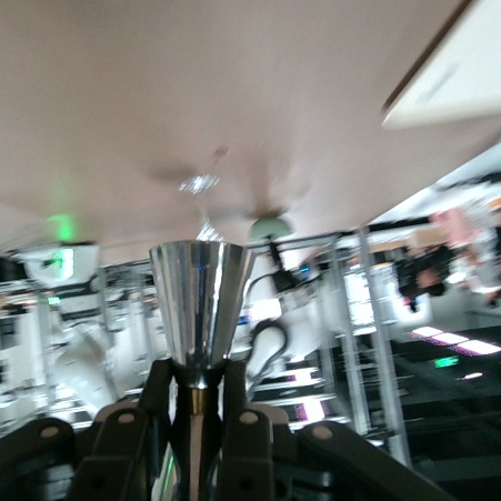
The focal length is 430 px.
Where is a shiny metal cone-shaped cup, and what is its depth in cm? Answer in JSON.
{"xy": [200, 276], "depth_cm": 15.6}
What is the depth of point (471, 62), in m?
0.431
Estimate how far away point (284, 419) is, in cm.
12.3
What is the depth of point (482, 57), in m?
0.421
